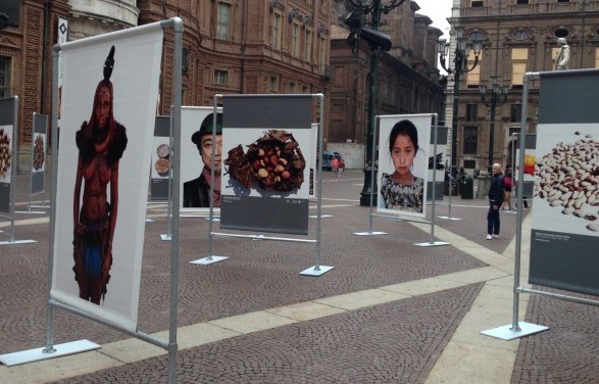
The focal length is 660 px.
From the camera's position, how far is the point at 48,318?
17.6ft

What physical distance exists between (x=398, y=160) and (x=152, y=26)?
1018 cm

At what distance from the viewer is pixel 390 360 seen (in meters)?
5.56

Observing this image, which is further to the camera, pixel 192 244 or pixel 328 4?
pixel 328 4

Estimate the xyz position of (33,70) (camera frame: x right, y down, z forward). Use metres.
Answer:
(-11.52, -5.23, 28.08)

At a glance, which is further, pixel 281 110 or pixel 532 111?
pixel 532 111

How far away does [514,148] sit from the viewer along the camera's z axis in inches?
1019

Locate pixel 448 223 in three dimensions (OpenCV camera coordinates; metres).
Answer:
(4.11, 0.86, 18.33)

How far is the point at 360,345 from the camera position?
19.6 feet

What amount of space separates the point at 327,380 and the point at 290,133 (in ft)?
17.5

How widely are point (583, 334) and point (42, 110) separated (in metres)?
26.7

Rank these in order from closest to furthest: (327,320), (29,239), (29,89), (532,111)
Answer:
(327,320)
(29,239)
(29,89)
(532,111)

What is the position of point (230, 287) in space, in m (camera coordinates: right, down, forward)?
(-0.89, 1.22, 8.39)

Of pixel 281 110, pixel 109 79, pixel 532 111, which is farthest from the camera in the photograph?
pixel 532 111

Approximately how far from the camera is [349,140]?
68.0 meters

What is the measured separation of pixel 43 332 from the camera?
6.10 metres

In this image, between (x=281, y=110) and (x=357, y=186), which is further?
(x=357, y=186)

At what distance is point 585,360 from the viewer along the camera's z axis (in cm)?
577

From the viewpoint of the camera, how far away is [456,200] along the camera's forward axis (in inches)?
1128

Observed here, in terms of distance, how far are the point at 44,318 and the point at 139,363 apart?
5.88 feet

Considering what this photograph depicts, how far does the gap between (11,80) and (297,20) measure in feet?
104

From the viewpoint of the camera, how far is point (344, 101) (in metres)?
68.5

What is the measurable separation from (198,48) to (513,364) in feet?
131
